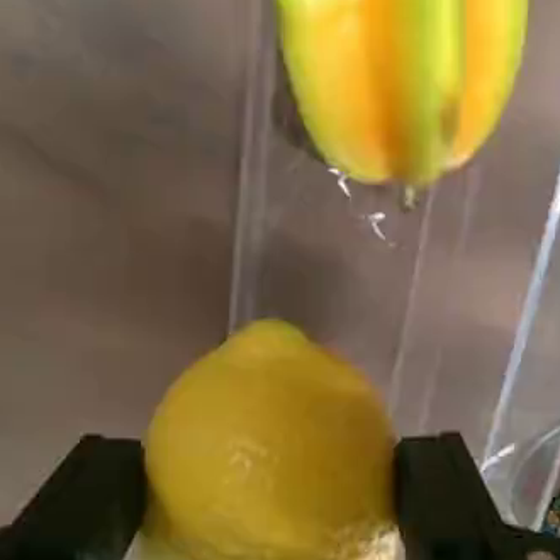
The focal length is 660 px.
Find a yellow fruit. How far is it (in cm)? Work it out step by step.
Pixel: (267, 540)
Edge pixels: (150, 483), (391, 483)
Apparent size = 391 − 150 = 241 px
Actual size ≈ 4.8 cm
Distance from the camera = focal length × actual size / apparent size = 660 × 4.8 / 241 = 13.1 cm
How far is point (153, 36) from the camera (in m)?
0.205
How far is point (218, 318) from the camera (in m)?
0.250
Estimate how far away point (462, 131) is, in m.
0.190
